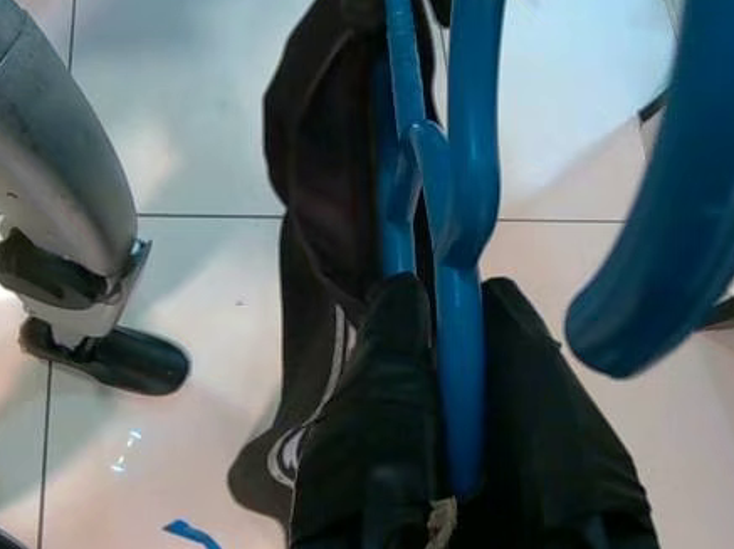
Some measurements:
The estimated depth of the blue hook near column 719, row 123 from the camera is 61 mm.
From where the picture was taken, the spot at pixel column 170, row 512 is about 707 mm away.
Along the camera's viewing axis, the spot at pixel column 442, row 257 is 83 mm out.
From where the picture was taken, the spot at pixel column 701, row 289 is about 66 mm away.
Judging by eye, the spot at pixel column 471, row 205 is 77 mm from the camera.
With the spot at pixel column 31, row 158 set to zero depth, the spot at pixel column 219, row 271 sits at 455 mm.
